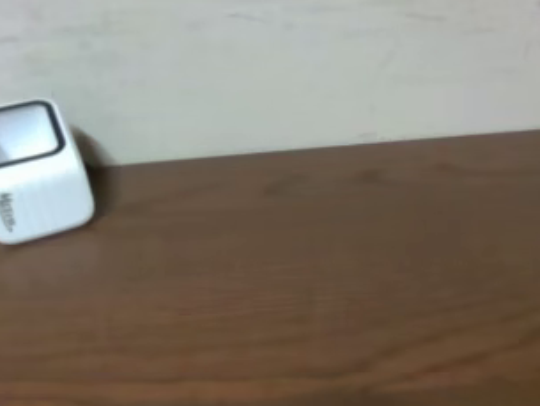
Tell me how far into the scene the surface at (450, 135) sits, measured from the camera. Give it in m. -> That's 0.610 meters.
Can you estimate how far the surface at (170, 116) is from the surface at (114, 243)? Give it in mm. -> Around 176 millimeters, point to point.
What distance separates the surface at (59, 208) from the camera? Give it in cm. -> 48.5 centimeters or so.
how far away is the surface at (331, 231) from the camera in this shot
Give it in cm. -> Roughly 45.9 centimeters.
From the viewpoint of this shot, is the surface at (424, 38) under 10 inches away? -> no
